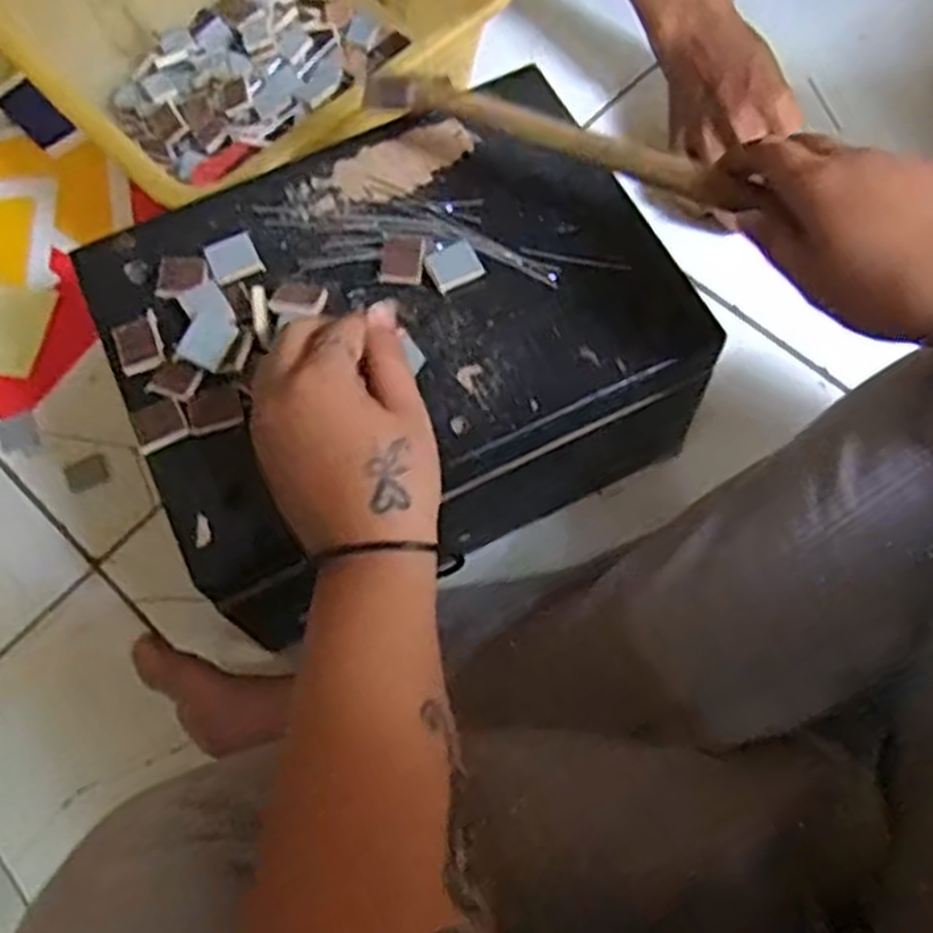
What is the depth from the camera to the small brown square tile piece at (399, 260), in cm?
45.4
